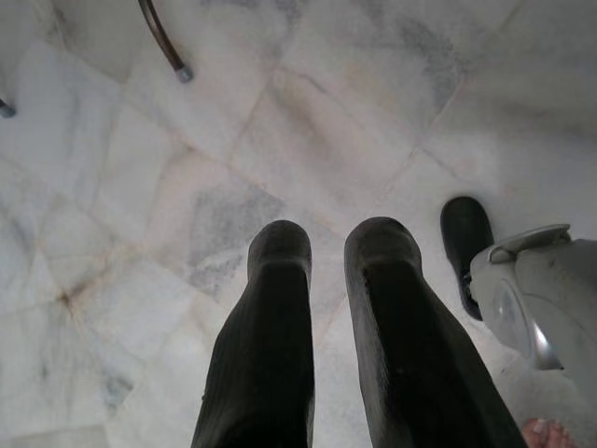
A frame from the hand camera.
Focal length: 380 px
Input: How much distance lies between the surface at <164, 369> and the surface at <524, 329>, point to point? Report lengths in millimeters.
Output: 643 millimeters
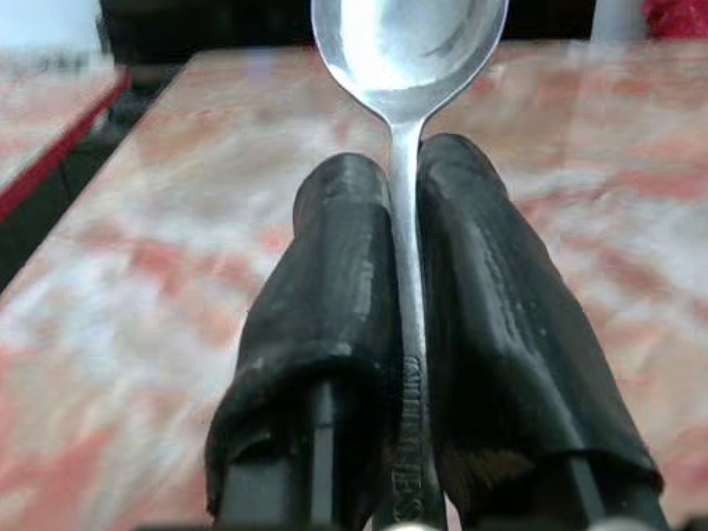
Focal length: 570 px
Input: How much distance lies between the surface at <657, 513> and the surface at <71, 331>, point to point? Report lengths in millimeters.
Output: 311 millimeters
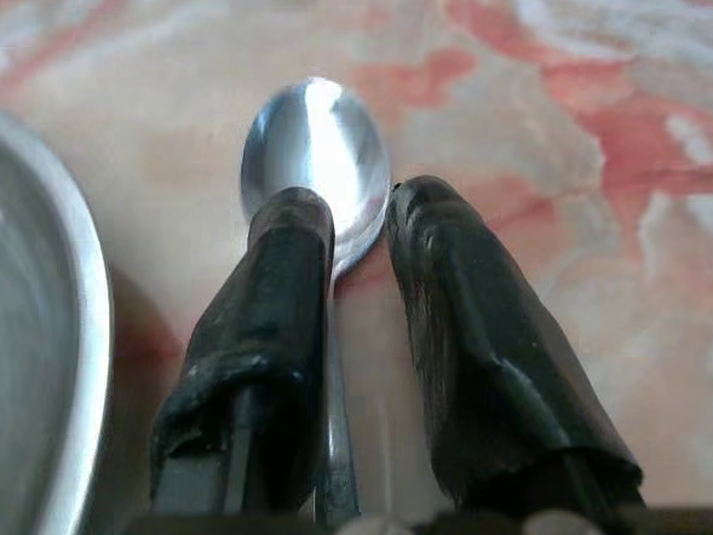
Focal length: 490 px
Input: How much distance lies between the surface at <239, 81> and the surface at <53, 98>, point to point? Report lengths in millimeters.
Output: 64 millimeters
